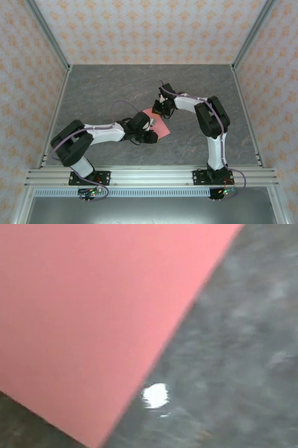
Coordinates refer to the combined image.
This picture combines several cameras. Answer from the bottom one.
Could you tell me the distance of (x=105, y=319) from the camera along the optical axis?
0.108 metres

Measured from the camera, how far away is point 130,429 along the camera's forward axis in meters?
0.116

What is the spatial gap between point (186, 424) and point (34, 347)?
50mm

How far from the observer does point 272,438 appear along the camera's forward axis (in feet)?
0.488

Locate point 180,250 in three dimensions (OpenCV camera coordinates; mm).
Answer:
(8, -22, 117)

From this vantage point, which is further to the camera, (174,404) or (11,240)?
(174,404)

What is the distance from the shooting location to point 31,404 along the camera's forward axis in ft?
0.327

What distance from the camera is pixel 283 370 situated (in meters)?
0.147

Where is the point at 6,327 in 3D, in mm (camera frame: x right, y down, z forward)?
(-30, -2, 95)

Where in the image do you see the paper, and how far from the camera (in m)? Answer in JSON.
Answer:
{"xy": [29, 234], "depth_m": 0.095}

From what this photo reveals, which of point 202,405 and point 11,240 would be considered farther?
point 202,405

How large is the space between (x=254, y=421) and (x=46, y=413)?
0.071m

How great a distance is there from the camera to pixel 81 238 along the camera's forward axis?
102 millimetres

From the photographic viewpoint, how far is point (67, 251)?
100 millimetres

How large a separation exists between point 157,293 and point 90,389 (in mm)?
30

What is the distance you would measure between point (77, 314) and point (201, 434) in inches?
2.11

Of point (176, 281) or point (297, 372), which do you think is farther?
point (297, 372)

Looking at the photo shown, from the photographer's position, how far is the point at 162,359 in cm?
11.9
